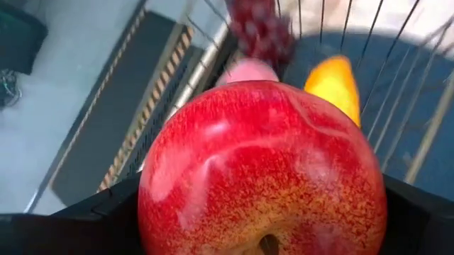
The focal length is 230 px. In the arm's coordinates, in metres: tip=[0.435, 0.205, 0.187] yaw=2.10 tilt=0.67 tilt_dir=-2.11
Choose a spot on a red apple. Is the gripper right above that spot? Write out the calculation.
Red apple: at (262, 170)
Where the gripper would land: (250, 169)
Offset right in the image ~ 0.017 m
Offset up in the image ~ -0.003 m
Image right, in the arm's axes = (cos(yaw), sin(yaw)) = (cos(2.10), sin(2.10)) = (-0.505, 0.863)
Image up, in the arm's axes = (-sin(yaw), cos(yaw)) = (-0.863, -0.505)
Move = offset right * image right + offset up * image up = 0.017 * (-0.505, 0.863) + (-0.003) * (-0.863, -0.505) = (-0.006, 0.016) m
New position = tip + move = (0.435, 0.205) + (-0.006, 0.016) = (0.429, 0.221) m
Distance to move = sqrt((-0.006)**2 + 0.016**2) = 0.017 m
Lined up (within 0.02 m)? 0.017 < 0.02, so yes
